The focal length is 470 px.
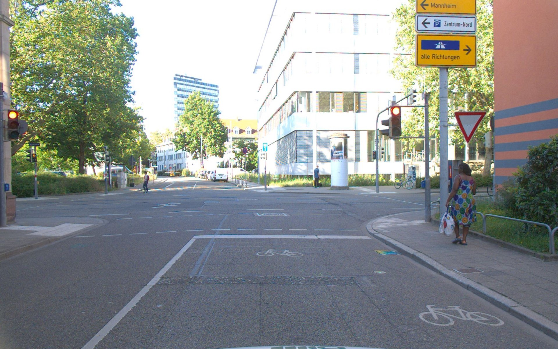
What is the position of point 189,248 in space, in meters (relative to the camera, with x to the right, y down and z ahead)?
(-1.93, 1.48, 9.58)

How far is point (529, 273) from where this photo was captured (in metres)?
6.88

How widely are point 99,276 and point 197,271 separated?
1.52 m

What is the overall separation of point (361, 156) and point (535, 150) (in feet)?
128

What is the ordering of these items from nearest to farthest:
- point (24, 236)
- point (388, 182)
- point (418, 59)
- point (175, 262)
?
point (175, 262)
point (418, 59)
point (24, 236)
point (388, 182)

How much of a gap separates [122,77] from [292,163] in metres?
19.3

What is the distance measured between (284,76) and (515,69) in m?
40.0

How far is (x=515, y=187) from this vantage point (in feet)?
32.7

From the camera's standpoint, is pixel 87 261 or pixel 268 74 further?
pixel 268 74

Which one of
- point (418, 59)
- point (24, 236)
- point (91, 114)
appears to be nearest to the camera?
point (418, 59)

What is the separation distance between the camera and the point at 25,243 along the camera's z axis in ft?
34.9

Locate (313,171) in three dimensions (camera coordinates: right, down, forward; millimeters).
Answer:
(3009, -18, 47193)

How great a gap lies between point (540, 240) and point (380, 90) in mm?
41221

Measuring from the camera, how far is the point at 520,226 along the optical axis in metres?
9.67

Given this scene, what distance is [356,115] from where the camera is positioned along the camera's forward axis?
47.8 m

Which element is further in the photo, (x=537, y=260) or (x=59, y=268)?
(x=59, y=268)

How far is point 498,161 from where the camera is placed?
56.6 ft

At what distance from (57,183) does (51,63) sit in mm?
10037

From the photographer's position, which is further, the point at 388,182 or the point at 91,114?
the point at 388,182

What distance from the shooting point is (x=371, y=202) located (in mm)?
21743

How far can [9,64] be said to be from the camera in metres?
14.4

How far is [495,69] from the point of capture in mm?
17171

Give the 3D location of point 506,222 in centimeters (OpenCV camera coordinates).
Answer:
(492, 107, 1036)
